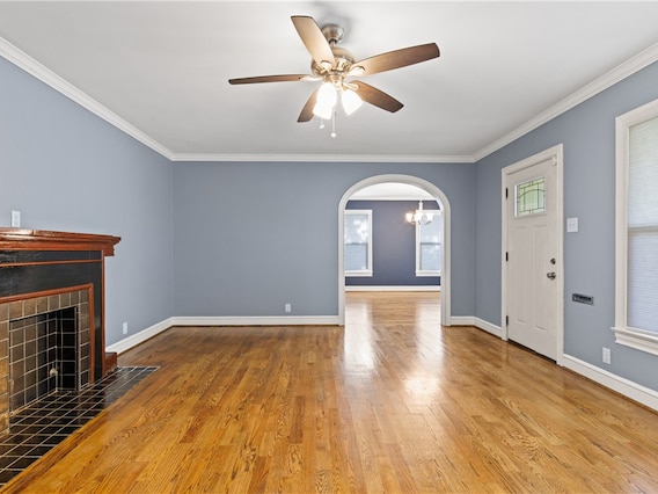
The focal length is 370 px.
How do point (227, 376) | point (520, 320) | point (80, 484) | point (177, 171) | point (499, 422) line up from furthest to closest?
point (177, 171), point (520, 320), point (227, 376), point (499, 422), point (80, 484)

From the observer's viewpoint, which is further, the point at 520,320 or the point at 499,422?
the point at 520,320

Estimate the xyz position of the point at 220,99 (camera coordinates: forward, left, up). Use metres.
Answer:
(3.56, 1.03, 1.41)

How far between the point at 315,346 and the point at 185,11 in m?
3.51

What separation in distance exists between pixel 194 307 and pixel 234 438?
372cm

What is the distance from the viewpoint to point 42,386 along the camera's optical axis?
2946 mm

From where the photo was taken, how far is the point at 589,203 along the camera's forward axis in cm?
325

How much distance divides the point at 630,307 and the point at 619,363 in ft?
1.53

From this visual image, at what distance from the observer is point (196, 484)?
73.4 inches

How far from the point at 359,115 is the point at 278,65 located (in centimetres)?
127

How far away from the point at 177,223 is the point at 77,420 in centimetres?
354

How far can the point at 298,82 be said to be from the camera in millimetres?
3153

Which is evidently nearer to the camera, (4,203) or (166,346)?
(4,203)

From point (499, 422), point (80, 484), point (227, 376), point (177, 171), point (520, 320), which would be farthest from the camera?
point (177, 171)

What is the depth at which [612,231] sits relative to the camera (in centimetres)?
298

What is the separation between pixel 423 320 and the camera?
6095 millimetres

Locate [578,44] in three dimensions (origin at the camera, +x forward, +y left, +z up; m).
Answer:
(2.53, -1.76, 1.42)

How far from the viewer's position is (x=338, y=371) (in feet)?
11.6

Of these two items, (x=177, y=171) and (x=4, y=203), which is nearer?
(x=4, y=203)

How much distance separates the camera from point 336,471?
1.94m

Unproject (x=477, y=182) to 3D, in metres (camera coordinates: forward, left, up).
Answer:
(5.64, -2.32, 1.00)

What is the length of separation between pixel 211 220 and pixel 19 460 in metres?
3.94

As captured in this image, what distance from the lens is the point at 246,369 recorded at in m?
3.63
